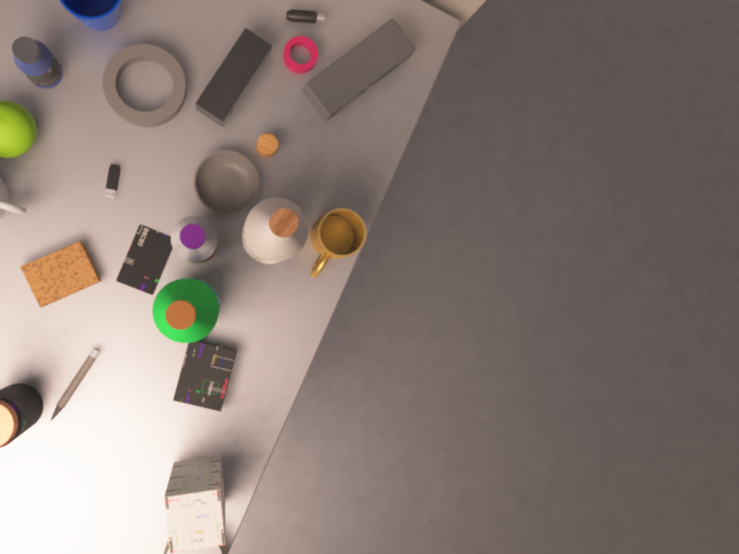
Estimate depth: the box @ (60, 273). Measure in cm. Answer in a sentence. It's roughly 103.3 cm from the lens.
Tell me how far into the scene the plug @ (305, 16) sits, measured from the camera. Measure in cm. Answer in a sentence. It's 109.9 cm away.
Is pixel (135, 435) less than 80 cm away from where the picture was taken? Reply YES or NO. NO
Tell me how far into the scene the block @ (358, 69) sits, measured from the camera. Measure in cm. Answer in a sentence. The depth is 108.6 cm.
